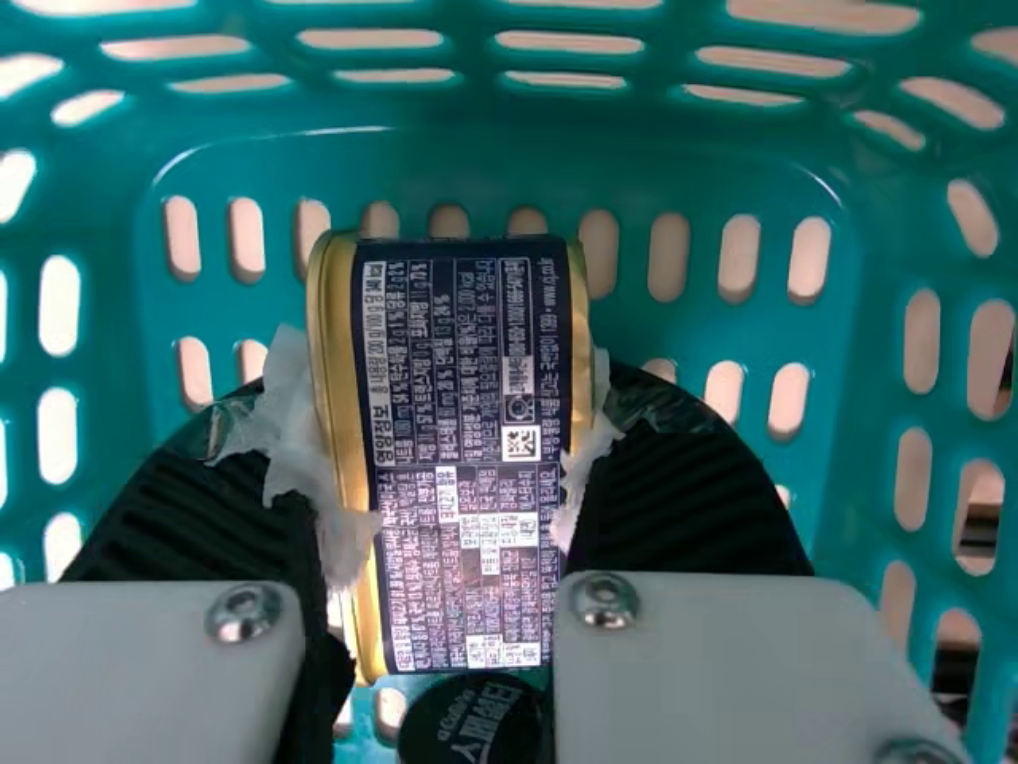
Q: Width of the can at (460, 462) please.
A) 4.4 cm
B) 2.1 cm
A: A
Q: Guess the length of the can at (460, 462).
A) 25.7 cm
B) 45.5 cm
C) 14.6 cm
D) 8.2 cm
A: D
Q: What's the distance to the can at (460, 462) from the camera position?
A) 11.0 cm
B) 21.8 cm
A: A
